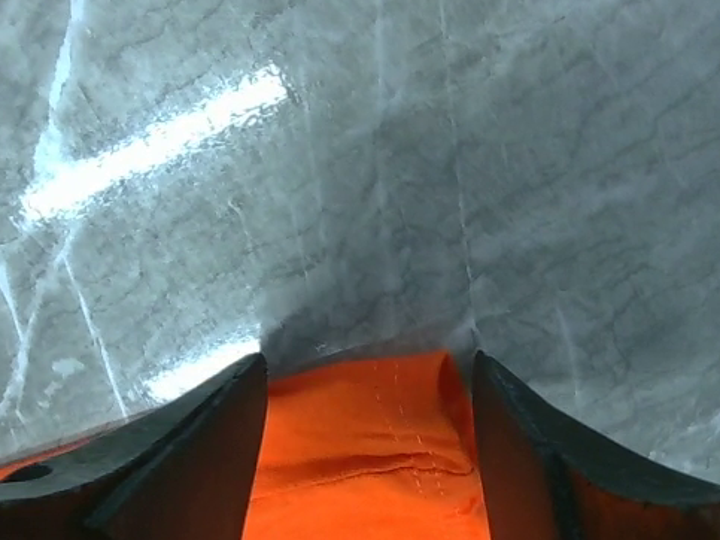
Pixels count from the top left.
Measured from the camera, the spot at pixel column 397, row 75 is 0.13 metres away.
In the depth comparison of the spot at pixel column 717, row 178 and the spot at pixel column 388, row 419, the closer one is the spot at pixel column 717, row 178.
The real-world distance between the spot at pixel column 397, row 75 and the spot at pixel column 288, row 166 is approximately 0.03 metres.
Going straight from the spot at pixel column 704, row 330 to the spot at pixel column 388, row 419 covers 0.08 metres.
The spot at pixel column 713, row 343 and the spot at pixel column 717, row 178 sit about 0.04 metres from each other.
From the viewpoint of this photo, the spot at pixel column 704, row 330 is 0.14 metres away.
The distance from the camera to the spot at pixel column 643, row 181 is 0.13 metres.
